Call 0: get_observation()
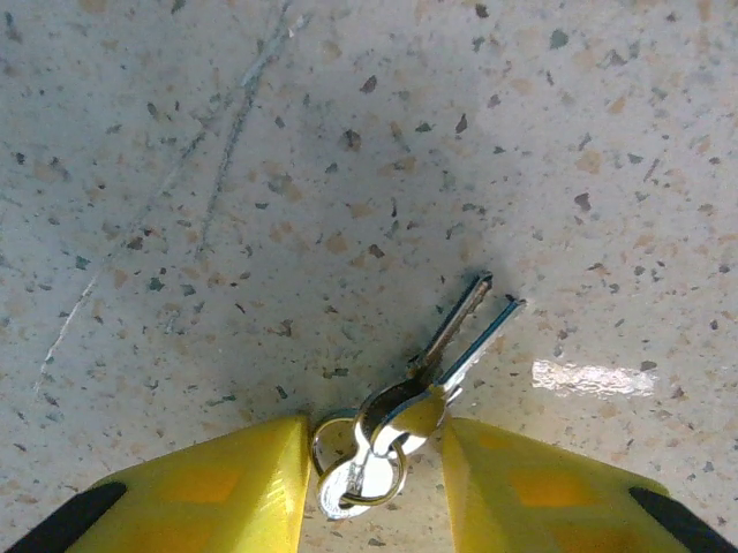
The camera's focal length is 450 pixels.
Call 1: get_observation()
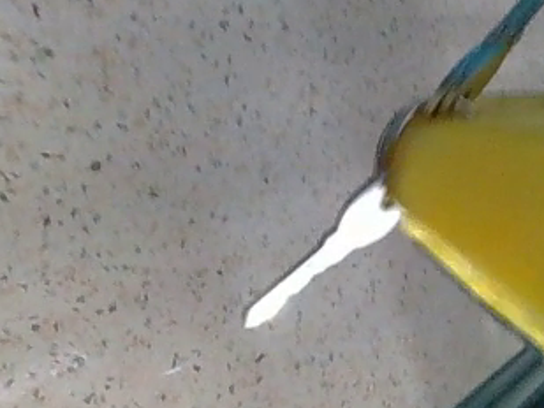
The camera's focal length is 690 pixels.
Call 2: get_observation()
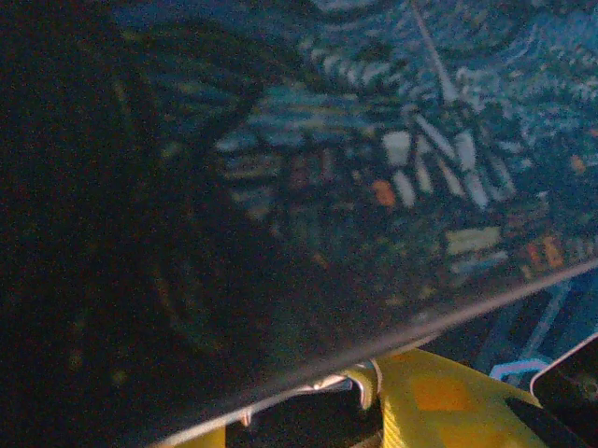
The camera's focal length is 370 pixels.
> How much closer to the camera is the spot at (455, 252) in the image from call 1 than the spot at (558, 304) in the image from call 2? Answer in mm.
506 mm
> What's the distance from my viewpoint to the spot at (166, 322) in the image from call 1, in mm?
239 mm
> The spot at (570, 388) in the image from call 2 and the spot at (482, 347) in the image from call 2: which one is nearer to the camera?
the spot at (570, 388) in the image from call 2
